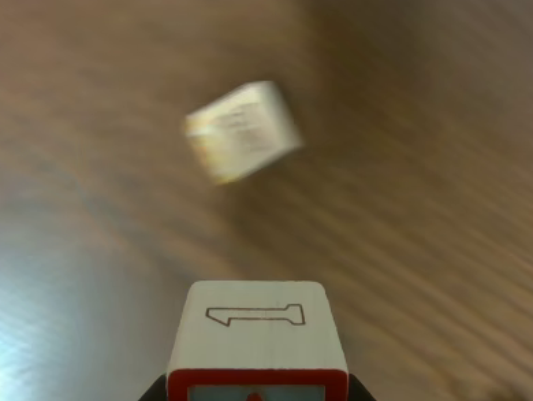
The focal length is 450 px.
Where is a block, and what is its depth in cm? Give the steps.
Location: (257, 367)
Edges: (167, 383), (347, 383)
Size in the image = 347 - 167 = 180 px
True size ≈ 2.9 cm
Distance from the camera = focal length × true size / size in the image = 450 × 2.9 / 180 = 7.2 cm
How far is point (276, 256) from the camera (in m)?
0.22
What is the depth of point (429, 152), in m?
0.23
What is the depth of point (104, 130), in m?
0.19
